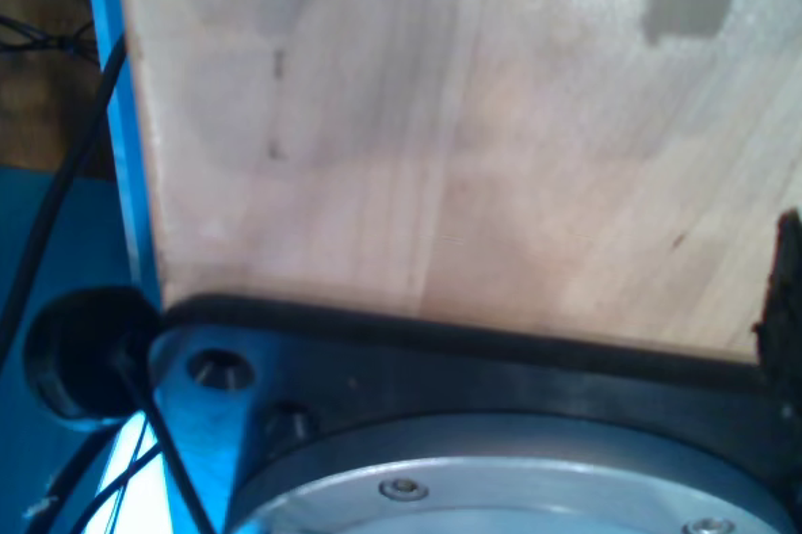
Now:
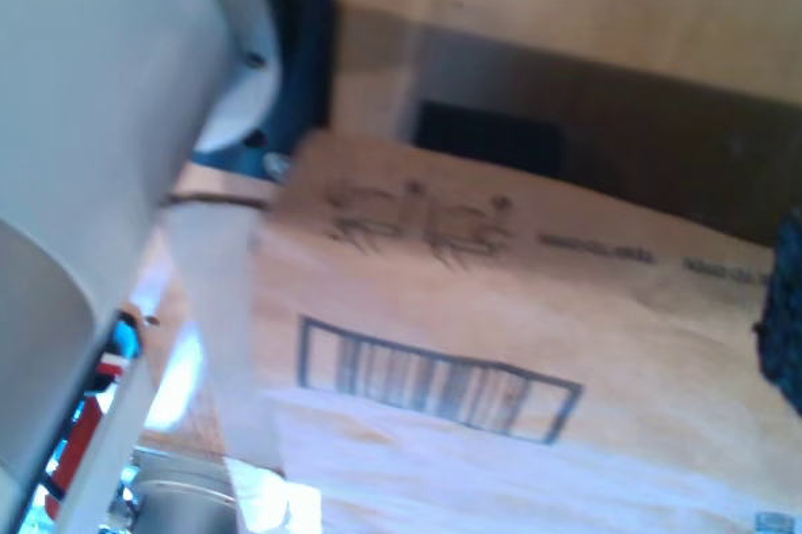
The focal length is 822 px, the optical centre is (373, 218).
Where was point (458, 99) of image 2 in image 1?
out of view
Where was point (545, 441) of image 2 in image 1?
out of view
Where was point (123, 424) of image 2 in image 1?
out of view
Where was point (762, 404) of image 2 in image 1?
out of view
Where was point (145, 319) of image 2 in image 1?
out of view
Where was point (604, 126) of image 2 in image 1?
out of view
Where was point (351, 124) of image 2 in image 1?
out of view
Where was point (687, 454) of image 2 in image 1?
out of view
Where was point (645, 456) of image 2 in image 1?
out of view
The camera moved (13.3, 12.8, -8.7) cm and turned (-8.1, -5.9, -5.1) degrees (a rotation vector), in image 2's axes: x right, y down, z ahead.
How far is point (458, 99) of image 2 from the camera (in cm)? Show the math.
In image 1: out of view, so can't triangulate
Depth by eye ≈ 28.7 cm
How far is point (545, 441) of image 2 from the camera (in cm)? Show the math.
In image 1: out of view, so can't triangulate
Depth by eye ≈ 23.3 cm
